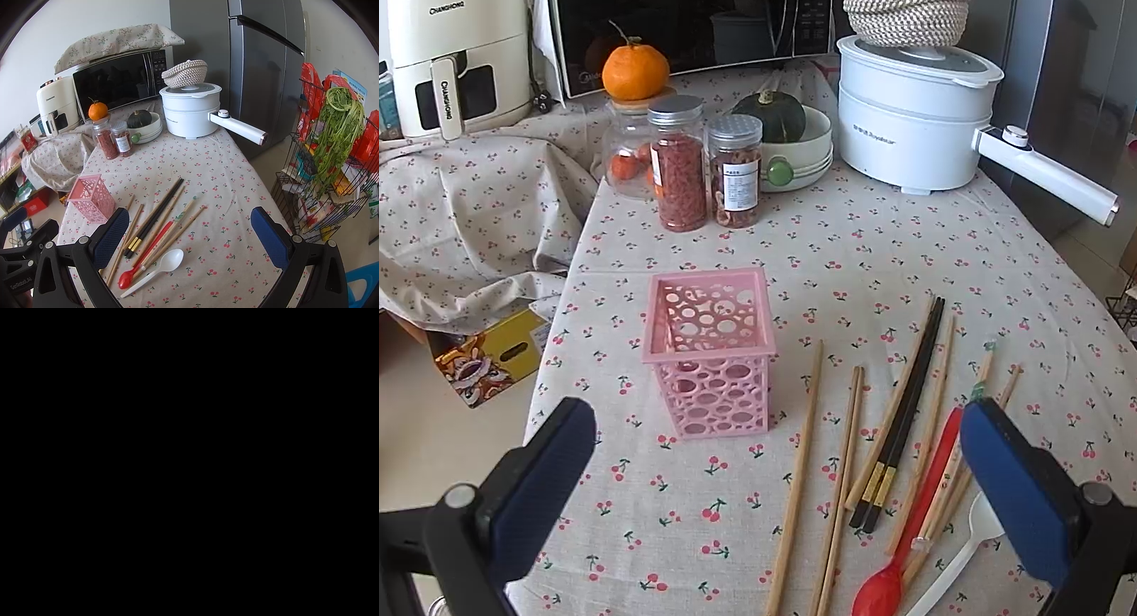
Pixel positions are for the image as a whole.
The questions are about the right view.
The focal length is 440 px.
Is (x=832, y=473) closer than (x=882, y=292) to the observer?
Yes

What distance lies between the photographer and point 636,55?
1.436 ft

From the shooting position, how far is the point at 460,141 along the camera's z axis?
19.48 inches

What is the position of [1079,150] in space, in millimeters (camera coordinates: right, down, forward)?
(718, -342, 736)

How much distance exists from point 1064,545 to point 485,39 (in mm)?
721

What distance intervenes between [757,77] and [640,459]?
64.8 centimetres

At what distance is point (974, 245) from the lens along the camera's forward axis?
1.567 feet

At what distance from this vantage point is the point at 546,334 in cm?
70.4

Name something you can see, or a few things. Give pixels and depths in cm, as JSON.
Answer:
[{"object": "clothed table", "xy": [724, 543], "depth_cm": 25.4}]

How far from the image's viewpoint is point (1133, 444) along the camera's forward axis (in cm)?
26.5

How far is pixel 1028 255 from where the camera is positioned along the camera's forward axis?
0.46 meters

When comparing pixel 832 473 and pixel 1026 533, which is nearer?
pixel 1026 533

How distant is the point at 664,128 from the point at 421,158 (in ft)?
1.37

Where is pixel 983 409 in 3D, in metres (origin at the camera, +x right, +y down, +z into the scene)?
(0.055, 0.026, 0.096)

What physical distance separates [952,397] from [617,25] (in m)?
0.60

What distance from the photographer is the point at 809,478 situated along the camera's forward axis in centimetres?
28.8

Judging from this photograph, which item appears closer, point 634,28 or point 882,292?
point 882,292

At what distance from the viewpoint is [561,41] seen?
459 millimetres
